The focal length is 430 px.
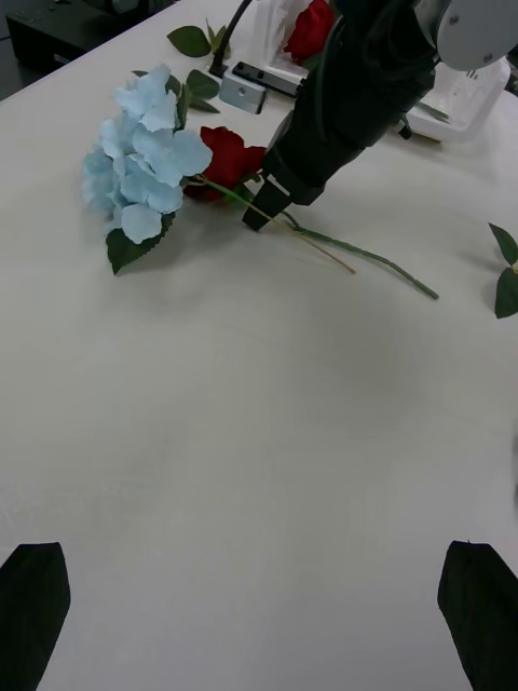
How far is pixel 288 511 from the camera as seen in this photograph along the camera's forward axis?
0.292 metres

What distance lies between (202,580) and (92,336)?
0.660 ft

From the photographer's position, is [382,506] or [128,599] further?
[382,506]

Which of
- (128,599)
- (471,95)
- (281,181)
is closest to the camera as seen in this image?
(128,599)

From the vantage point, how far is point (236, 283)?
0.409m

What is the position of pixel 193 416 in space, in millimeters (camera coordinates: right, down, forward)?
(-48, 53, 320)

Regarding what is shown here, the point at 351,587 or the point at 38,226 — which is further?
the point at 38,226

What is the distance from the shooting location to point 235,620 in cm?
24.9

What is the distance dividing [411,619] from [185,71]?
2.442ft

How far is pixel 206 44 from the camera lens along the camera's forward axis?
689 millimetres

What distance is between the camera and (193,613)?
9.72 inches

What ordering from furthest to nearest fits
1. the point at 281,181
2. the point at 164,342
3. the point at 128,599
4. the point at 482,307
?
1. the point at 482,307
2. the point at 281,181
3. the point at 164,342
4. the point at 128,599

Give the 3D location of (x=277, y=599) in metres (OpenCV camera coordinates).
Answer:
(0.013, 0.157, 0.259)

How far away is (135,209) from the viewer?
14.38 inches

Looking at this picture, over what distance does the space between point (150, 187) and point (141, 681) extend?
34.4 cm

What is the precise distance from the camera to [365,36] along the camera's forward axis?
0.314m

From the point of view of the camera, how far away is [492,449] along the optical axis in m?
0.354

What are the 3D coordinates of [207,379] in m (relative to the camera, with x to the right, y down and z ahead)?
(-0.039, 0.027, 0.341)

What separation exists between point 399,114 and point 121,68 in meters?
0.470

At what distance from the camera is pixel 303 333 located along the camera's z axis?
1.278 feet

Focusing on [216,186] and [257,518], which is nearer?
[257,518]

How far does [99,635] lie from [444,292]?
43.3cm

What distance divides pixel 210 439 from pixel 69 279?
0.194 m
